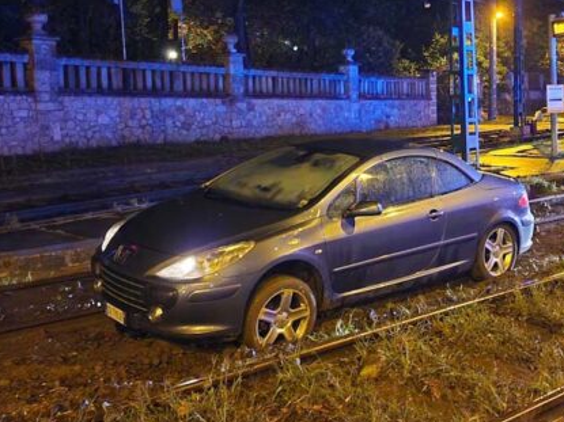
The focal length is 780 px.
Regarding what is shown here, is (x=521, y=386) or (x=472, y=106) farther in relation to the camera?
(x=472, y=106)

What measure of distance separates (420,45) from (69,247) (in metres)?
36.0

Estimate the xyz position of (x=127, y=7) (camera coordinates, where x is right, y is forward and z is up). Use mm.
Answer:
(-5886, 29668, 7748)

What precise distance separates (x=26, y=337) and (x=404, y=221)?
3279mm

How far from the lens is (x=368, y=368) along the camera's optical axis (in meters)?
5.26

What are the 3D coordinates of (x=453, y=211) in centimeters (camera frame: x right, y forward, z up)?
(155, 704, 0)

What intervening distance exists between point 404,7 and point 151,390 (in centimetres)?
3922

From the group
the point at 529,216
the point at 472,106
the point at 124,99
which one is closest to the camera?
the point at 529,216

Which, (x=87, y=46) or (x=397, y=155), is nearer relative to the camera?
(x=397, y=155)

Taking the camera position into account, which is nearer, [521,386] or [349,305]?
[521,386]

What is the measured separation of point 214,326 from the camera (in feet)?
17.8

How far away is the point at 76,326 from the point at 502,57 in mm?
44327

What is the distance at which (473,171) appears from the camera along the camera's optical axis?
7647 millimetres

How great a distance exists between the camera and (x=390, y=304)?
7166mm

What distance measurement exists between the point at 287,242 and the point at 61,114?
640 inches

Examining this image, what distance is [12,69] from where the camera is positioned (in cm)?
1970

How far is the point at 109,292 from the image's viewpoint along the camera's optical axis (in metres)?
5.93

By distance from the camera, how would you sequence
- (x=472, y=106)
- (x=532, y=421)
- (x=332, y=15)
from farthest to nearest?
(x=332, y=15)
(x=472, y=106)
(x=532, y=421)

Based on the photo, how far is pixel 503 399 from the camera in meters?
4.72

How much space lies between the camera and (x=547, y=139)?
27979mm

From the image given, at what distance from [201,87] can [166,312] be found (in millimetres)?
20371

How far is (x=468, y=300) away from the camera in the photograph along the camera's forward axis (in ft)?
22.2

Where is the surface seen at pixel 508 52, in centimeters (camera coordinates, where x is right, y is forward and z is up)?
(1366, 4672, 957)
